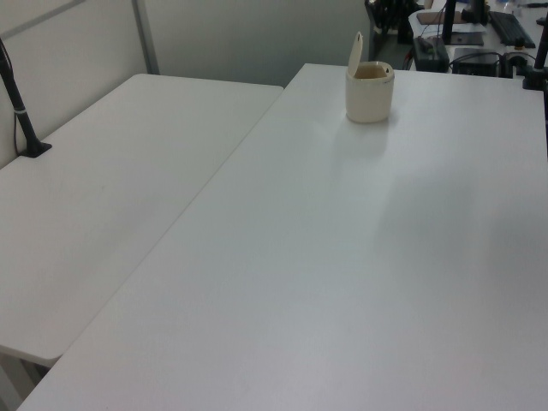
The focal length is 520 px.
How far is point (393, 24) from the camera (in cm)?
110.7
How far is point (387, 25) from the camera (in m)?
1.101
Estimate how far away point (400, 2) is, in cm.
107.1
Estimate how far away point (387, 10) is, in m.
1.073
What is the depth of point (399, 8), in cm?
107.6
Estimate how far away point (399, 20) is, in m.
1.111
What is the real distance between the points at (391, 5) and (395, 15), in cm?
3.5
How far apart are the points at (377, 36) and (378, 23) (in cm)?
3.9
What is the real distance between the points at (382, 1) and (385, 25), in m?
0.060
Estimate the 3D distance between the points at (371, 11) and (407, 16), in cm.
10.2
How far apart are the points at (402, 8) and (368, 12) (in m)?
0.072
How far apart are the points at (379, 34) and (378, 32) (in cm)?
0.8
